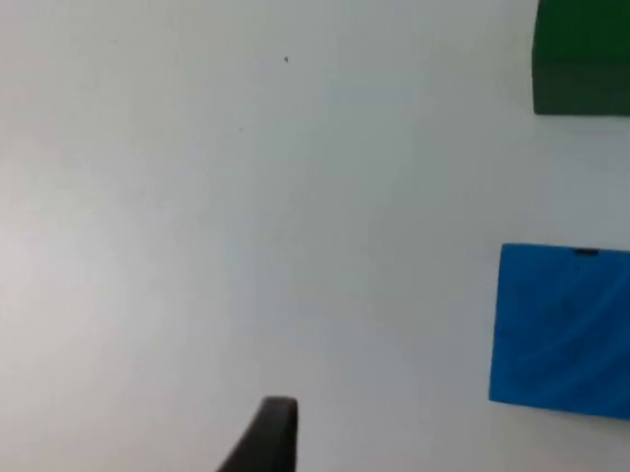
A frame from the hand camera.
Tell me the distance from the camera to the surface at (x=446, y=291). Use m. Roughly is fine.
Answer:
0.27 m.
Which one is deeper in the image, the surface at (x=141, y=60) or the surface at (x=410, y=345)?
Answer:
The surface at (x=141, y=60).
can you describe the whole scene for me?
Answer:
it's a close view of a mostly empty, pale grey-white surface with a few tiny dark specks on it. a green block and a blue piece are cut off by the right edge, with the green one above the blue one. a dark blurry shape, likely part of the gripper, pokes in from the bottom.
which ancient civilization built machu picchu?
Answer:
the inca built machu picchu in the 15th century.
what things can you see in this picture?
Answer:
there's a dark green block, a flat-looking blue square piece, and a blurry black shape at the bottom edge, all against a pale surface.
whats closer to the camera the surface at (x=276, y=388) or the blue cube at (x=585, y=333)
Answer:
The blue cube at (x=585, y=333).
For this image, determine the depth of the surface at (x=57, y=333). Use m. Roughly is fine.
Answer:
0.33 m.
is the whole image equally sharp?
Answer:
no, the dark shape at the bottom is blurry while the edges of the coloured pieces look fairly crisp.
